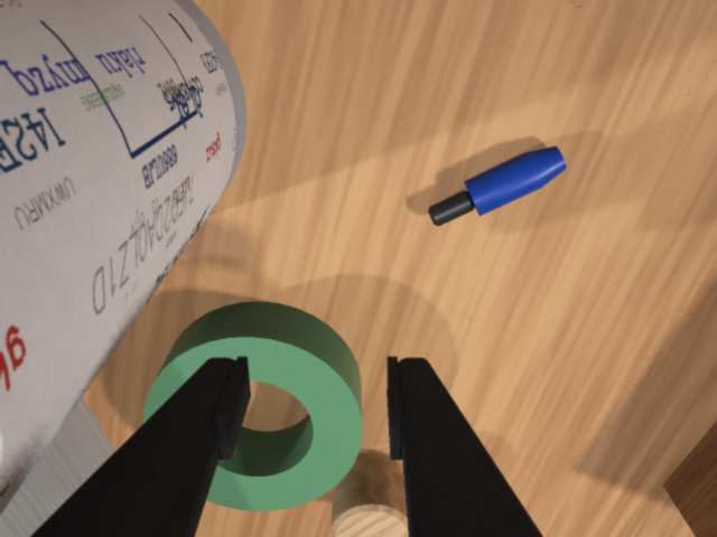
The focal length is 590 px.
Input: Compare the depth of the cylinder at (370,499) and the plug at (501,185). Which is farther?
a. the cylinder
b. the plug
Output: a. the cylinder
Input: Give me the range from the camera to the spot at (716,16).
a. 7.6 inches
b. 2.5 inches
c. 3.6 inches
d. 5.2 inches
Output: d. 5.2 inches
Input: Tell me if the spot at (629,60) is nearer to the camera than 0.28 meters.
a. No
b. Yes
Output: b. Yes
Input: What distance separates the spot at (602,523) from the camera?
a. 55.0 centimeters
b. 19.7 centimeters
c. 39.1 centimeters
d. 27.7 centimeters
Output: b. 19.7 centimeters
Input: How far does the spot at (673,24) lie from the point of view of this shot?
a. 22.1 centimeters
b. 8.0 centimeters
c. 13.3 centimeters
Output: c. 13.3 centimeters
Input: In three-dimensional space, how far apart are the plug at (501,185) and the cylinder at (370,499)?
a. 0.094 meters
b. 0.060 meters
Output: a. 0.094 meters
